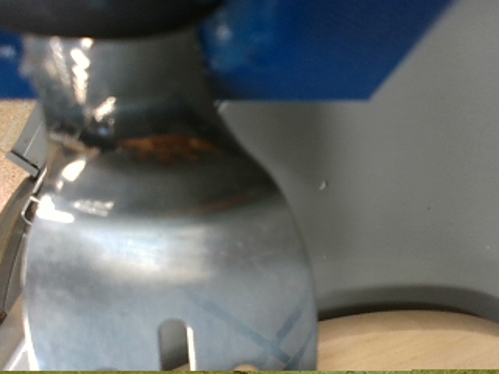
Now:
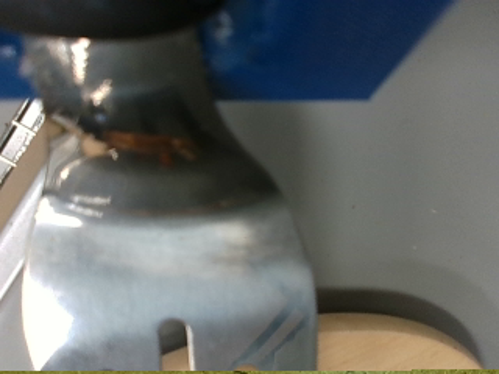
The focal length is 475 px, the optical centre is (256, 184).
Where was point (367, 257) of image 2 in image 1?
[439, 256]
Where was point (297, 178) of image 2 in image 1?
[372, 178]
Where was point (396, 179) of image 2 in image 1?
[475, 180]
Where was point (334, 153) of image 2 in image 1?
[412, 154]
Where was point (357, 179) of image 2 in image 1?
[435, 180]
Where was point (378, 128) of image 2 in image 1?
[460, 129]
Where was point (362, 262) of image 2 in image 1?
[434, 260]
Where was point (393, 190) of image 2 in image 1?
[471, 191]
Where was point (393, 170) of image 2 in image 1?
[473, 171]
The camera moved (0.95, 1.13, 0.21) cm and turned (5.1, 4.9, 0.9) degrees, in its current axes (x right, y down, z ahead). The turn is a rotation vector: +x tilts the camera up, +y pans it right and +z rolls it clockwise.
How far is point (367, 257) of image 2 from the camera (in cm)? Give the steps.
Match in image 1: (439, 256)
Lens distortion: small
Without the rotation = (439, 256) rotated by (-5.1, -4.9, -0.9) degrees = (398, 295)
Parallax in y = 295 - 257 = 38 px
Pixels from centre = 295 - 184 = 111 px
Depth = (focal length * move down - pixels from centre * move ahead) / parallax = (475 * 1.13 - 111 * 0.21) / 38 = (536.75 - 23.31) / 38 = 513.44 / 38 = 13.5 cm
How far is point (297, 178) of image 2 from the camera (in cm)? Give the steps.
Match in image 1: (372, 178)
Lens distortion: small
Without the rotation = (372, 178) rotated by (-5.1, -4.9, -0.9) degrees = (330, 219)
Parallax in y = 219 - 178 = 41 px
Pixels from centre = 219 - 184 = 35 px
Depth = (focal length * move down - pixels from centre * move ahead) / parallax = (475 * 1.13 - 35 * 0.21) / 41 = (536.75 - 7.35) / 41 = 529.4 / 41 = 12.9 cm
